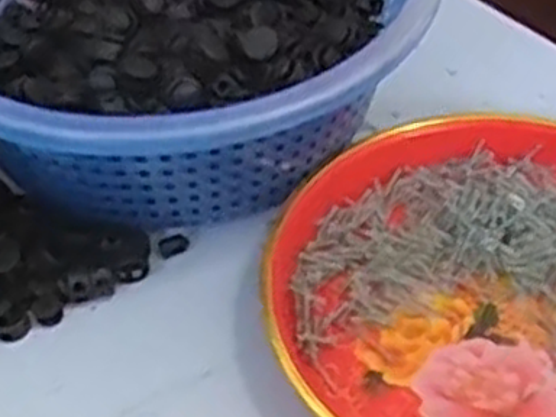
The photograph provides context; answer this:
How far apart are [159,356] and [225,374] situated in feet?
0.107

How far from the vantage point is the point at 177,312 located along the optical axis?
0.484m

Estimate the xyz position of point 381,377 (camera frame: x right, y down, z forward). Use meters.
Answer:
(0.046, 0.075, 0.452)

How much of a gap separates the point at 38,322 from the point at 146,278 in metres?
0.056

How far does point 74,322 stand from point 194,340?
5.9cm

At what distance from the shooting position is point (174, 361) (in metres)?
0.465

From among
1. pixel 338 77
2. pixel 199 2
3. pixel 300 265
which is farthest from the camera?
pixel 199 2

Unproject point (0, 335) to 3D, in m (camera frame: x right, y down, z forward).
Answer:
(-0.128, 0.058, 0.470)

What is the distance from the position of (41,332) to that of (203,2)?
19.1 centimetres

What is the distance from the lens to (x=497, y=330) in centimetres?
46.9

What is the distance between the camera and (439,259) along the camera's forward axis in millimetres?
490

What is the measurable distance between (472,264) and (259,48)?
144 millimetres

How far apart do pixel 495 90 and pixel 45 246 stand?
0.891 feet

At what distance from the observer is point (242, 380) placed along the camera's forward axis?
455 millimetres

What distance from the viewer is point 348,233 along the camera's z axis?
19.84 inches

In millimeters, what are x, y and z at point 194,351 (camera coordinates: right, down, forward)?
(-38, 65, 467)

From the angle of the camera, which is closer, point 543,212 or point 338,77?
point 338,77

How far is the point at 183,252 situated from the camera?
1.658 feet

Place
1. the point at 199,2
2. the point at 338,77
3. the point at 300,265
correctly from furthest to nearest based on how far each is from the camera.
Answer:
the point at 199,2 > the point at 300,265 > the point at 338,77

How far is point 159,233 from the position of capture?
1.658 feet

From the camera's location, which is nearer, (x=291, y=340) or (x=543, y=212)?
(x=291, y=340)

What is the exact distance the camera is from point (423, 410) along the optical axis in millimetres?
441

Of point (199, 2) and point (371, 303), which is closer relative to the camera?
point (371, 303)
